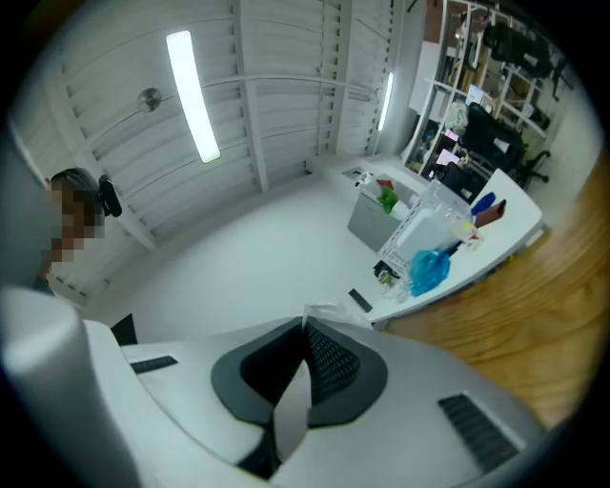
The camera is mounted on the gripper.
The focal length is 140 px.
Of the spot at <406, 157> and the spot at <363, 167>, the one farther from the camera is the spot at <406, 157>.
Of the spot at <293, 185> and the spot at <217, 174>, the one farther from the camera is the spot at <293, 185>.
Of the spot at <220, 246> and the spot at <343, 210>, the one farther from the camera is the spot at <343, 210>.
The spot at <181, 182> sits one hundred twenty-five centimetres from the camera.
